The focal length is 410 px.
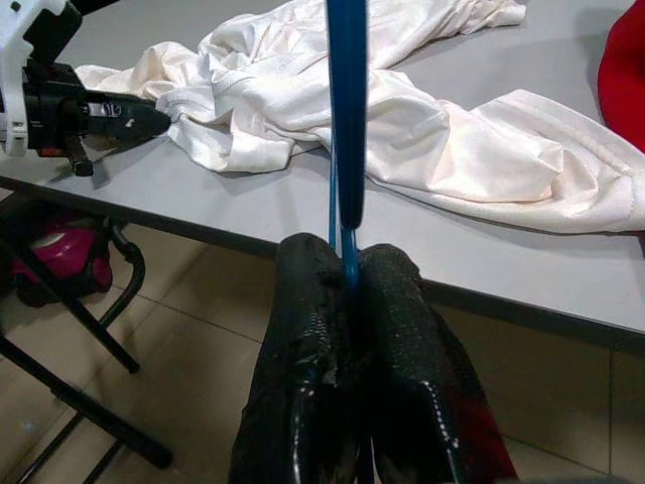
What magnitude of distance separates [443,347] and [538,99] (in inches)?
9.79

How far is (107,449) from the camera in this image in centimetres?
83.6

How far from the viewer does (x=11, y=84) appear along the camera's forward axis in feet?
0.80

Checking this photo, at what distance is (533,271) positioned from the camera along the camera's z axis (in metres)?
0.18

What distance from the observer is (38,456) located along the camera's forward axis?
2.721ft

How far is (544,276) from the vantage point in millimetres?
182

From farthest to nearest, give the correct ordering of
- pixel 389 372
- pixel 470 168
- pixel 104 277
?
1. pixel 104 277
2. pixel 470 168
3. pixel 389 372

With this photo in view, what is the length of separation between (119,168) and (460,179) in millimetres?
250

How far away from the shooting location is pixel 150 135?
1.076ft

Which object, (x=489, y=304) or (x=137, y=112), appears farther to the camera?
(x=137, y=112)

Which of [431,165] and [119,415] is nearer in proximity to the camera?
[431,165]

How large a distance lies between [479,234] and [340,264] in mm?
143

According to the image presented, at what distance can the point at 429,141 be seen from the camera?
0.738 feet

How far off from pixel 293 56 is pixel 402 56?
0.11 m

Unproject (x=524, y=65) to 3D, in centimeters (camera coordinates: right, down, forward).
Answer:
(16.1, -14.2, 32.9)

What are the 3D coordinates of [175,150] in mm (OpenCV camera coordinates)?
(-118, -69, 315)

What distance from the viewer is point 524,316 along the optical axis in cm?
17.8

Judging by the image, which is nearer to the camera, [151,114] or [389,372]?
[389,372]

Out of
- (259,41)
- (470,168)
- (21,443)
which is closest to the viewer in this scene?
(470,168)

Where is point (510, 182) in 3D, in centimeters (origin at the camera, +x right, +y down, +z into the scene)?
(9.6, -3.0, 21.2)

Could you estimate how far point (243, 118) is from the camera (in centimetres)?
28.3

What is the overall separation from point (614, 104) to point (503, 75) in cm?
9.2

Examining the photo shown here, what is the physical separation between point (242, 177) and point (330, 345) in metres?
0.23
